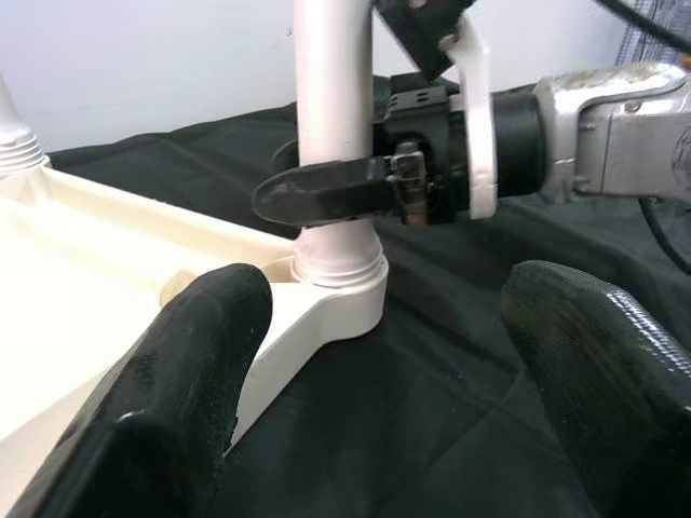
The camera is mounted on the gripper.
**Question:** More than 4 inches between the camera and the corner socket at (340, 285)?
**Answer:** Yes

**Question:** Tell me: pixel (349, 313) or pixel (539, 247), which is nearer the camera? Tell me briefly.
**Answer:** Pixel (349, 313) is closer.

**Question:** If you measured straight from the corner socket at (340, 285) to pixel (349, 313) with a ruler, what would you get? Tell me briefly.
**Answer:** Around 0.8 inches, point to point.

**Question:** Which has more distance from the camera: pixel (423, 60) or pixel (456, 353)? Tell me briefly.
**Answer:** The more distant is pixel (456, 353).

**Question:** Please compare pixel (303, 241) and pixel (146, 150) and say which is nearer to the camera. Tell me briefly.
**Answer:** That would be pixel (303, 241).

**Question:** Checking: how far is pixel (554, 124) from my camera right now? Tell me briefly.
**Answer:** That's 7.0 inches.

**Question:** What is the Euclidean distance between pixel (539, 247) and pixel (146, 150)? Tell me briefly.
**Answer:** Straight line: 18.6 inches.

